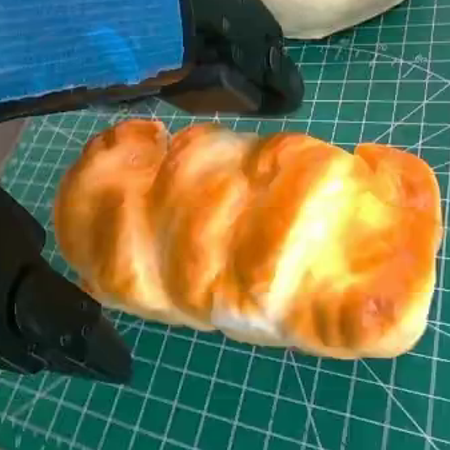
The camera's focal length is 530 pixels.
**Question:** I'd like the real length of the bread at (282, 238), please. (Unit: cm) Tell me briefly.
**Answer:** A ruler laid along the bread at (282, 238) would read about 10.4 cm.

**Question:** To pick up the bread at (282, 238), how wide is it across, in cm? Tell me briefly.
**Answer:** The physical width of the bread at (282, 238) comes out to 5.4 cm.

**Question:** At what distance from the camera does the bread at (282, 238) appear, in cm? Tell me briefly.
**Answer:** The distance between the lens and the bread at (282, 238) is 12.4 cm.

